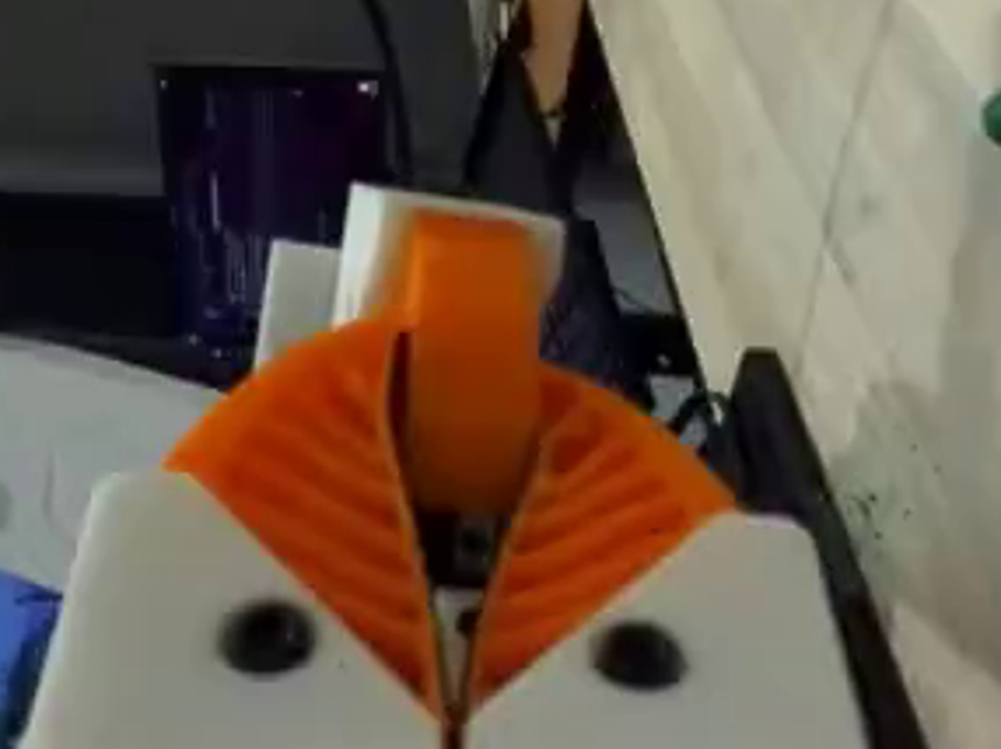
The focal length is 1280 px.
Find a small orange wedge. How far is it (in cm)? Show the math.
Pixel: (470, 337)
Endpoints: (449, 512), (464, 215)
Size in the image = sqrt((464 - 449)^2 + (512 - 215)^2) = 297 px
Real size: about 4.6 cm
Depth = focal length * real size / size in the image = 1280 * 4.6 / 297 = 19.8 cm
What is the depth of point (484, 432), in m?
0.18
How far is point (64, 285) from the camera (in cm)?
325.4
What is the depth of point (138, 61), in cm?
308.5
